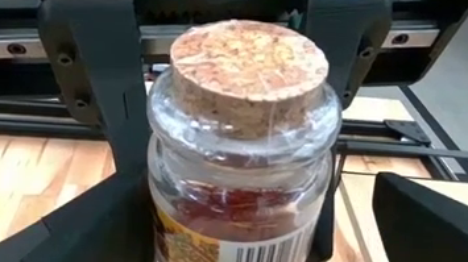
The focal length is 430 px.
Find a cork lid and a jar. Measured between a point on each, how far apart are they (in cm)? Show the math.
Cork lid: at (251, 67), depth ≈ 8.1 cm
Jar: at (241, 100), depth ≈ 7.3 cm
Gap in the image plane ≈ 0.7 cm
Depth gap = 8.1 − 7.3 = 0.8 cm
Distance = √(gap in the image plane² + depth gap²) = √(0.7² + 0.8²) = 1.1 cm
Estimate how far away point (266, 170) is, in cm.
7.8
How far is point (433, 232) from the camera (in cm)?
8.1
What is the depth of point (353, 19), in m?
0.134
